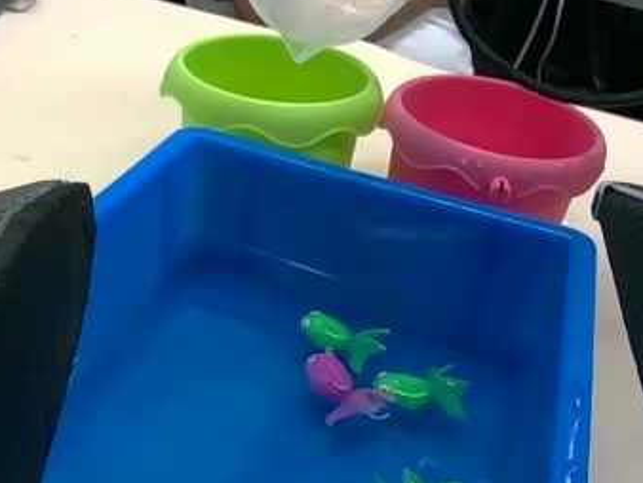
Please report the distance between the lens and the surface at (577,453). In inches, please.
8.5
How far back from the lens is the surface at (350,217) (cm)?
33.0
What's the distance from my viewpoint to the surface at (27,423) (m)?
0.072
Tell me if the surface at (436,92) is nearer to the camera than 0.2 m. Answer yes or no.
No.
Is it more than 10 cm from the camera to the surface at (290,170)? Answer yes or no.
Yes.
